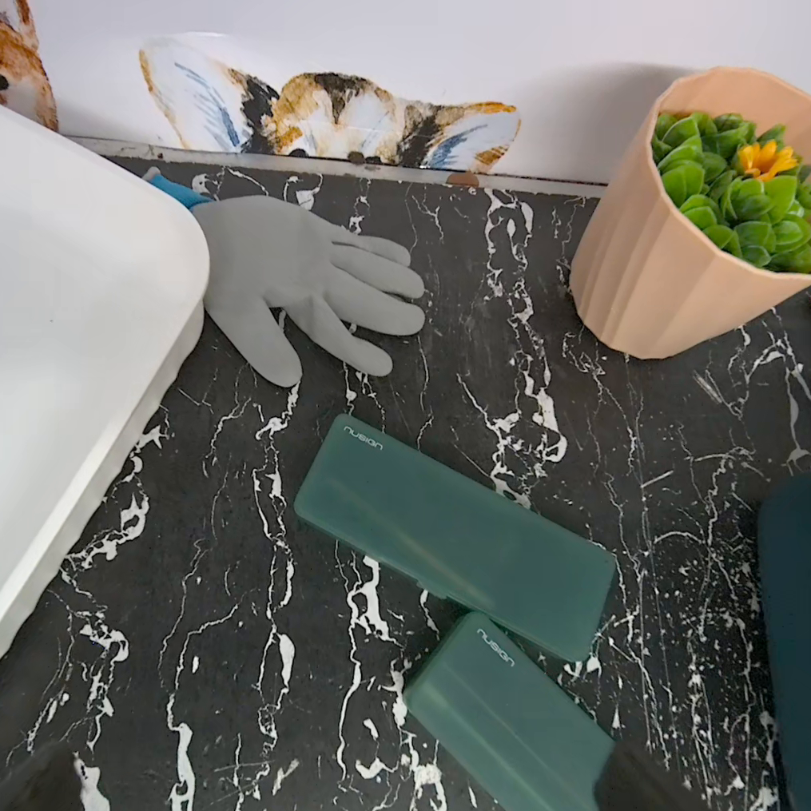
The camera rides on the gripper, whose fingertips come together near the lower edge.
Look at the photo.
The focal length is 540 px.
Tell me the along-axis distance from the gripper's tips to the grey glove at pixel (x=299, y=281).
roughly 0.314 metres

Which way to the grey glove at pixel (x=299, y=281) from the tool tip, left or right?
left

